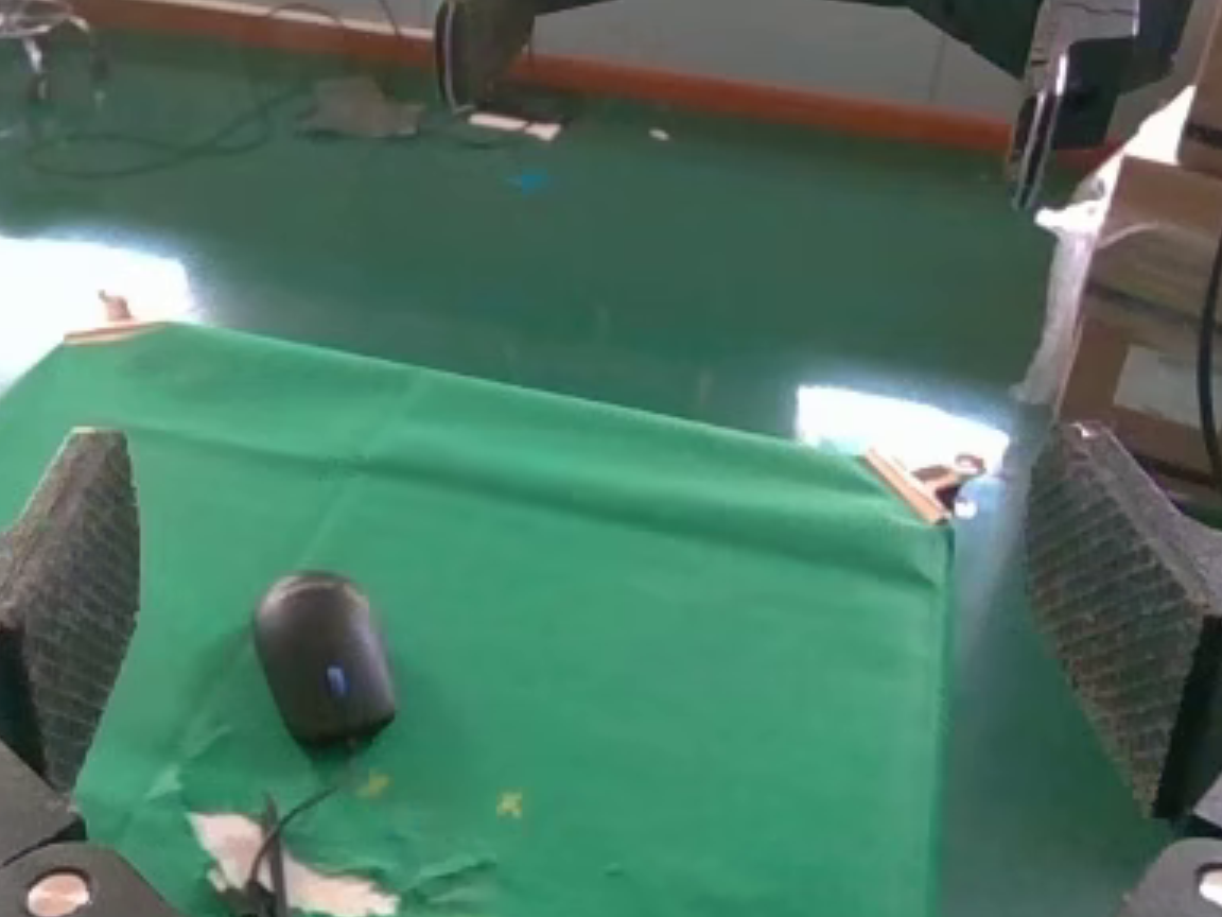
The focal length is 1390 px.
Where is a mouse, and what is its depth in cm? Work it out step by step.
Location: (323, 660)
Opposite edges: (302, 573), (345, 743)
Apparent span = sqrt((345 - 302)^2 + (743 - 573)^2) = 175 px
True span: about 8.4 cm
Distance from the camera = focal length * true span / apparent span = 1390 * 8.4 / 175 = 66.7 cm
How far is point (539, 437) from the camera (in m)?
0.87
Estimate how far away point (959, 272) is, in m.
2.63
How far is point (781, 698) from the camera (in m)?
0.69
